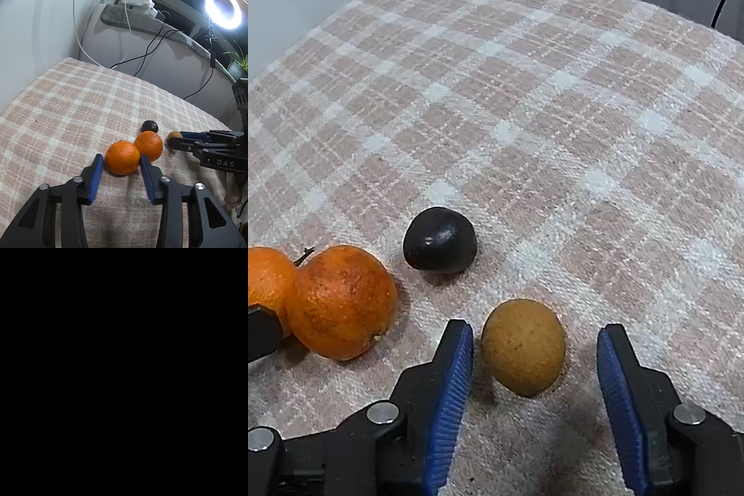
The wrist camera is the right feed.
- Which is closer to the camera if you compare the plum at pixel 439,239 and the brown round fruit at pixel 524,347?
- the brown round fruit
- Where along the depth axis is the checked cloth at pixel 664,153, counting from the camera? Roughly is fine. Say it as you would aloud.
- sixteen centimetres
